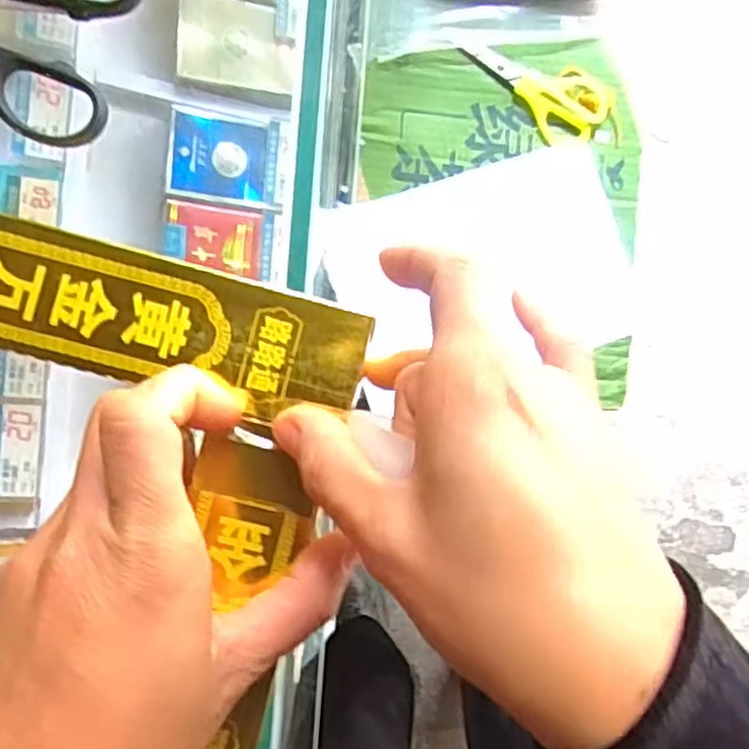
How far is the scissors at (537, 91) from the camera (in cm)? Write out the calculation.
Edge pixels: (466, 44), (560, 143)
Real size parallel to the image plane: about 9.7 cm
Size in the image = sqrt((560 - 466)^2 + (143 - 44)^2) = 137 px
Focal length: about 730 px
Distance = focal length * real size / size in the image = 730 * 9.7 / 137 = 51.7 cm
